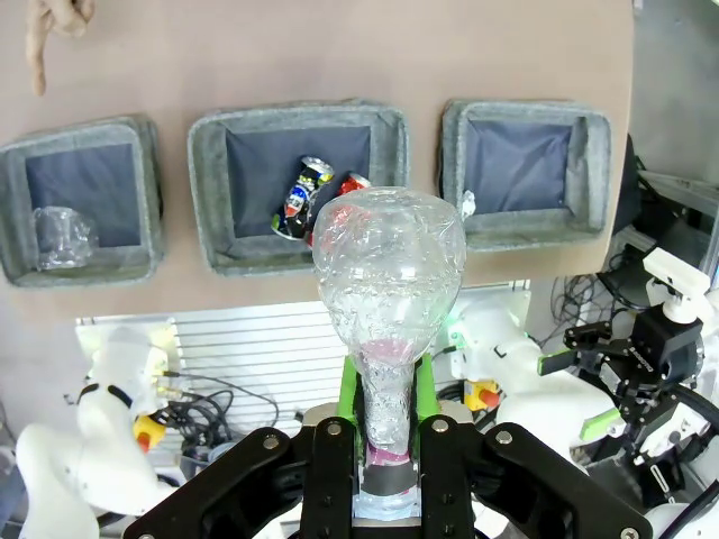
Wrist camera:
Which of the point at 388,299 or the point at 221,262 is the shorter distance from the camera? point at 388,299
Could you check which is nearer to the camera, the point at 572,172 or the point at 685,241? point at 572,172
Range to the point at 539,128 in millimetres? 611
Of the two, the point at 464,505 and the point at 255,275, which one is farther back? point at 255,275
Work out how far the point at 255,275 is from the point at 685,241. (in millimetres) 1388
